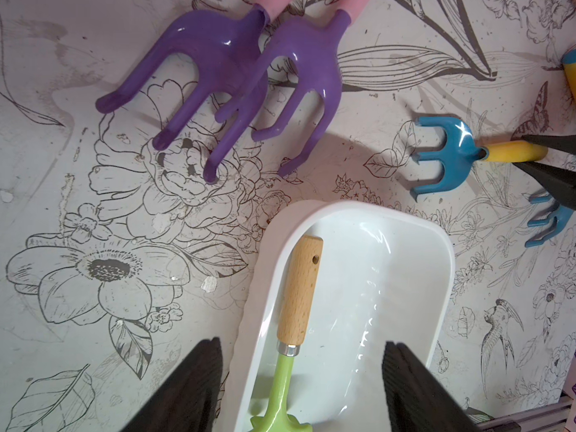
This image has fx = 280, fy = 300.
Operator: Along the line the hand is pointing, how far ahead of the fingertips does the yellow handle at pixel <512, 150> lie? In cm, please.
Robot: 22.9 centimeters
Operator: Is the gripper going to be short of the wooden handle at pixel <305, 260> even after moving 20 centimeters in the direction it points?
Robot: no
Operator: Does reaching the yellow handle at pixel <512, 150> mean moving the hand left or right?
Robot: right
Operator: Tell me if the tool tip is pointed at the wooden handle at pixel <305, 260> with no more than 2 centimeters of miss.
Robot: no
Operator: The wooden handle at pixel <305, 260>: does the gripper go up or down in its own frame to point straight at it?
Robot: down
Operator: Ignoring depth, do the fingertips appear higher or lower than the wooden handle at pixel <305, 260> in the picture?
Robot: lower
